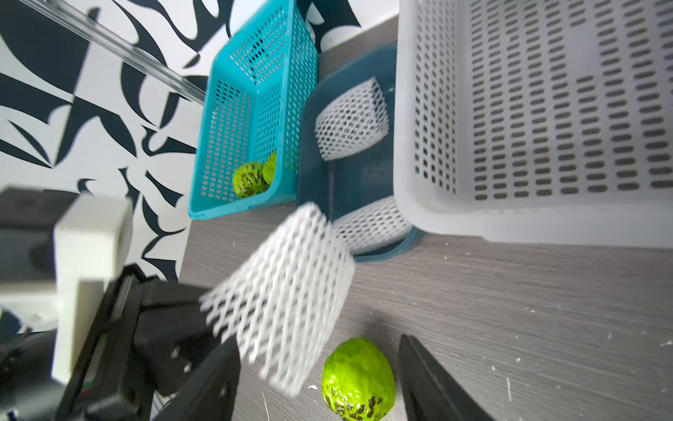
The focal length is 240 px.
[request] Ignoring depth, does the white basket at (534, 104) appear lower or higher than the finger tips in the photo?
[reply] higher
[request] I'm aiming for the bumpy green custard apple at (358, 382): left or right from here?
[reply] right
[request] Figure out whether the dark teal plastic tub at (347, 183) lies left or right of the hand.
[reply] right
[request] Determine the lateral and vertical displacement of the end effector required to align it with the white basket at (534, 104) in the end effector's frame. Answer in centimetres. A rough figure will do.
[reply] 20 cm to the right; 7 cm up
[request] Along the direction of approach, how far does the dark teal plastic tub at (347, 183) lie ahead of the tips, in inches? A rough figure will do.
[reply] 11 in
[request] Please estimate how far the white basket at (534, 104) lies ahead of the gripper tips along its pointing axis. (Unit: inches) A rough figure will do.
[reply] 7 in
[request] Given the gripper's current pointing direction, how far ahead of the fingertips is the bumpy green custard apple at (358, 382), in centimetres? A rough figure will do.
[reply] 7 cm
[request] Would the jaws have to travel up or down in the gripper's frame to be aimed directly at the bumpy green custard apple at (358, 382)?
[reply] down
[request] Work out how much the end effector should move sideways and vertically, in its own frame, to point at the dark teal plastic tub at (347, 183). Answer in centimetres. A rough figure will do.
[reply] 3 cm to the right; 3 cm down
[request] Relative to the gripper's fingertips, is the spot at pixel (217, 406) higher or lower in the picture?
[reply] lower
